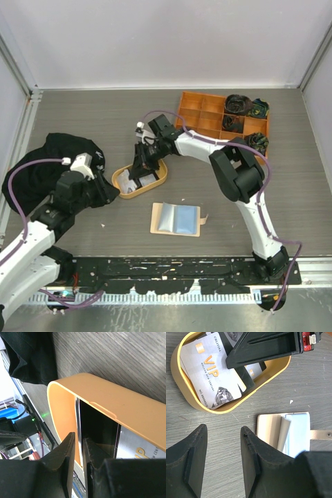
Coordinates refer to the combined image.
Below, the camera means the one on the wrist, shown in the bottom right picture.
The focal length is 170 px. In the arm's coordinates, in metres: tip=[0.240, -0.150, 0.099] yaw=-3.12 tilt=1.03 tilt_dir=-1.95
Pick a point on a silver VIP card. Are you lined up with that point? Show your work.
Silver VIP card: at (211, 376)
Spot straight below the gripper: (189, 423)
Gap right in the image ≈ 0.011 m
Gap up in the image ≈ 0.057 m
Image right, in the arm's axes = (cos(yaw), sin(yaw)) = (cos(-3.12), sin(-3.12)) = (-1.000, -0.022)
Image up, in the arm's axes = (-sin(yaw), cos(yaw)) = (0.022, -1.000)
Move = gap right × image right + gap up × image up = 0.011 × (-1.000, -0.022) + 0.057 × (0.022, -1.000) = (-0.010, -0.057) m
New position = tip + move = (0.240, -0.150) + (-0.010, -0.057) = (0.230, -0.207) m
Distance to move = √((-0.010)² + (-0.057)²) = 0.058 m
Lined up (within 0.02 m)? 0.058 ≥ 0.02, so no
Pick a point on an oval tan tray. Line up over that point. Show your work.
Oval tan tray: at (182, 387)
Spot straight below the gripper: (189, 423)
Gap right in the image ≈ -0.018 m
Gap up in the image ≈ 0.042 m
Image right, in the arm's axes = (cos(yaw), sin(yaw)) = (cos(-3.12), sin(-3.12)) = (-1.000, -0.022)
Image up, in the arm's axes = (-sin(yaw), cos(yaw)) = (0.022, -1.000)
Move = gap right × image right + gap up × image up = -0.018 × (-1.000, -0.022) + 0.042 × (0.022, -1.000) = (0.019, -0.042) m
New position = tip + move = (0.240, -0.150) + (0.019, -0.042) = (0.259, -0.192) m
Distance to move = √(0.019² + (-0.042)²) = 0.046 m
Already lined up (within 0.02 m)? 0.046 ≥ 0.02, so no
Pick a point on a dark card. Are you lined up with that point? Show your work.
Dark card: at (243, 378)
Spot straight below the gripper: (189, 423)
Gap right in the image ≈ 0.049 m
Gap up in the image ≈ 0.056 m
Image right, in the arm's axes = (cos(yaw), sin(yaw)) = (cos(-3.12), sin(-3.12)) = (-1.000, -0.022)
Image up, in the arm's axes = (-sin(yaw), cos(yaw)) = (0.022, -1.000)
Move = gap right × image right + gap up × image up = 0.049 × (-1.000, -0.022) + 0.056 × (0.022, -1.000) = (-0.048, -0.057) m
New position = tip + move = (0.240, -0.150) + (-0.048, -0.057) = (0.192, -0.207) m
Distance to move = √((-0.048)² + (-0.057)²) = 0.075 m
Lined up (within 0.02 m)? 0.075 ≥ 0.02, so no
